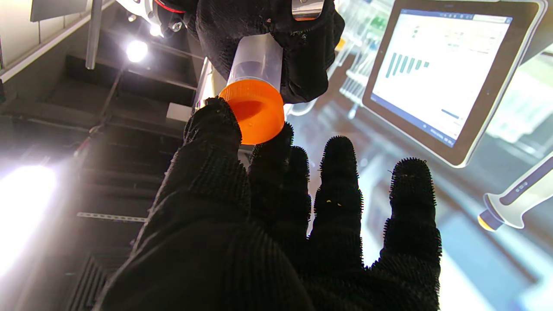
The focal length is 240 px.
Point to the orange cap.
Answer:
(254,109)

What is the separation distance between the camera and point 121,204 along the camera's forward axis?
2796mm

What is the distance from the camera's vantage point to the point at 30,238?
199.8cm

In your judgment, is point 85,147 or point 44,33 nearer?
point 85,147

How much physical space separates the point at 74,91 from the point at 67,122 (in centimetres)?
118.4

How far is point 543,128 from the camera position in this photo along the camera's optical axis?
438 mm

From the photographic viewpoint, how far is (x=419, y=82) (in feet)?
2.231

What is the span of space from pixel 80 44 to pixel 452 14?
5674 millimetres

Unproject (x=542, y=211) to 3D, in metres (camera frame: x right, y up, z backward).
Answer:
(0.492, -0.104, -0.422)

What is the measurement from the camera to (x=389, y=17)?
807 millimetres

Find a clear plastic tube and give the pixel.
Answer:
[255,58]

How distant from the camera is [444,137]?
0.594 metres

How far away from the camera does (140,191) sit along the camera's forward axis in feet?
10.159

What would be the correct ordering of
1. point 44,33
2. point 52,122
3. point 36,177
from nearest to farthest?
point 36,177
point 52,122
point 44,33

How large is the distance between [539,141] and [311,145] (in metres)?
0.667

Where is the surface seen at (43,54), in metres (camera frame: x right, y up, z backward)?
(-3.392, 1.470, -3.407)

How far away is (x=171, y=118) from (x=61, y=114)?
1.574m

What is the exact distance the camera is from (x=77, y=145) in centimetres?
317.0

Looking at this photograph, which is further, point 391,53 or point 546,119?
point 391,53
